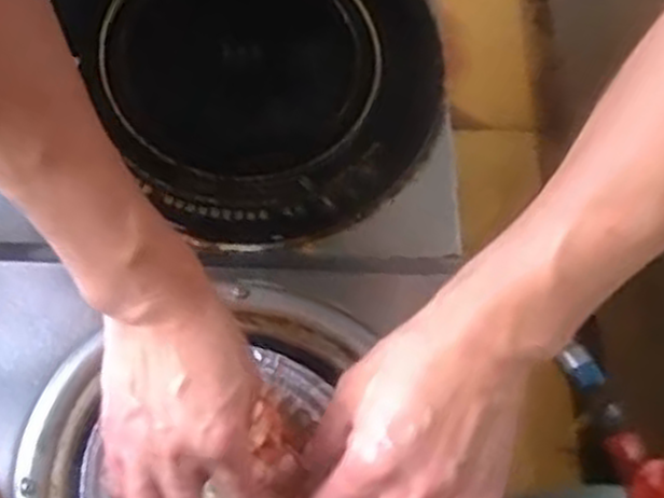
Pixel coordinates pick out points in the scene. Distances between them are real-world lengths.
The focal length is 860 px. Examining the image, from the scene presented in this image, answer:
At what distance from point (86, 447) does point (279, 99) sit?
0.29 meters

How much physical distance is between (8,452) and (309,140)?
0.30 metres

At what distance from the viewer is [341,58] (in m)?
0.65

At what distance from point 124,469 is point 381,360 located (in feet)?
0.49

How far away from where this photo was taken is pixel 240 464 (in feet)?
1.47

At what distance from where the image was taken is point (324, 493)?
0.47m

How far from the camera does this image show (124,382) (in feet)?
1.45

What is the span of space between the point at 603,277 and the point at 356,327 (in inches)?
6.05

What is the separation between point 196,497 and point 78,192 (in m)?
0.17

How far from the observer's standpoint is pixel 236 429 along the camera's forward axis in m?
0.44

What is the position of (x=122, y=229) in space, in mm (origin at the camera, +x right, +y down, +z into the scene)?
(-101, -9, 399)

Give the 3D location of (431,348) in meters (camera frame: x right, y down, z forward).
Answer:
(0.045, 0.051, 0.455)

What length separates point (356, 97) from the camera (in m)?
0.63

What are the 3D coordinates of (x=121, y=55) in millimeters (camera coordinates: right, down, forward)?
(-156, -142, 614)

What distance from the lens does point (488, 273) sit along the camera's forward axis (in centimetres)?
45.0

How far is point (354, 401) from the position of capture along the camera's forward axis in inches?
18.63

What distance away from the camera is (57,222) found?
394 millimetres
